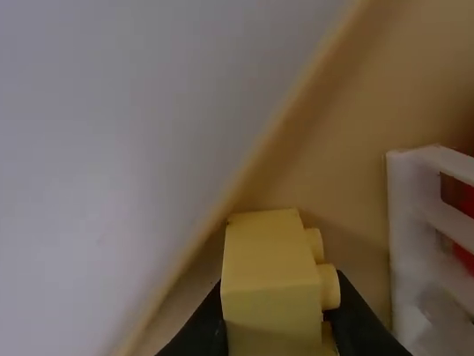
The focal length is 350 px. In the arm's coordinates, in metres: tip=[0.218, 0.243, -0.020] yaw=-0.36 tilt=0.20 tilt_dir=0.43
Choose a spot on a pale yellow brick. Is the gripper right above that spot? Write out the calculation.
Pale yellow brick: pixel (270, 303)
Spot straight below the gripper: (279, 290)
Error right in the picture: about -0.005 m
Error up in the picture: about 0.017 m (measured in the arm's xy plane; from this camera angle, the point appears below the landing spot)
Picture right, in the arm's axes = (cos(yaw), sin(yaw)) = (cos(-0.36), sin(-0.36)) = (0.936, -0.352)
Picture up, in the arm's axes = (-sin(yaw), cos(yaw)) = (0.352, 0.936)
Move = error right * picture right + error up * picture up = -0.005 * (0.936, -0.352) + 0.017 * (0.352, 0.936) = (0.001, 0.018) m
Goal = tip + move = (0.218, 0.243) + (0.001, 0.018) = (0.219, 0.261) m
Length of the move = sqrt(0.001^2 + 0.018^2) = 0.018 m
Lined up (within 0.02 m)? 0.018 < 0.02, so yes
